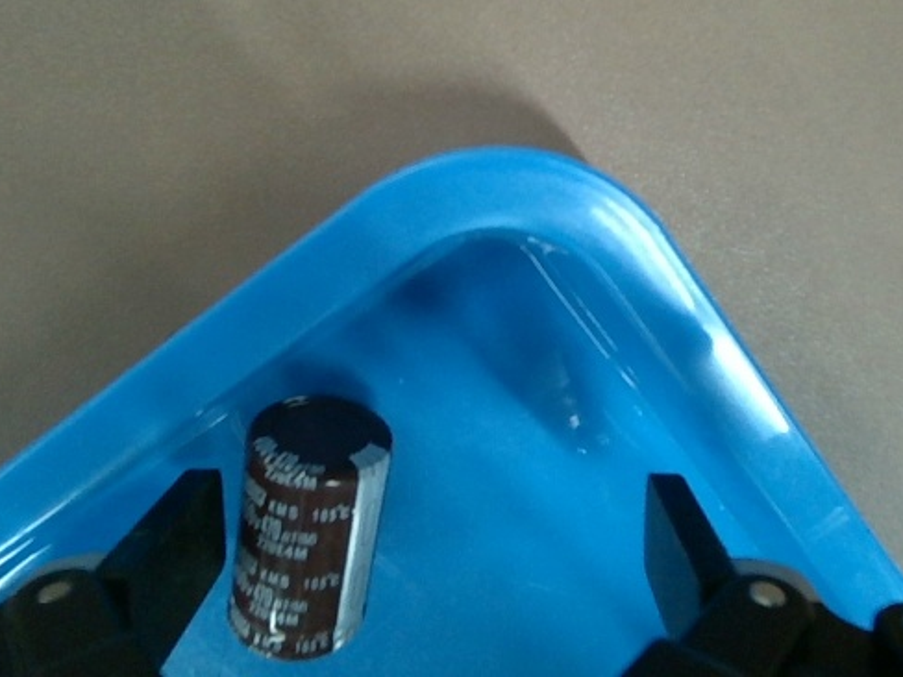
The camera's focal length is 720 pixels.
Prompt: Looking at the gripper, is the dark brown cylindrical capacitor @ <319, 450> off to its left or its right?
Response: Left.

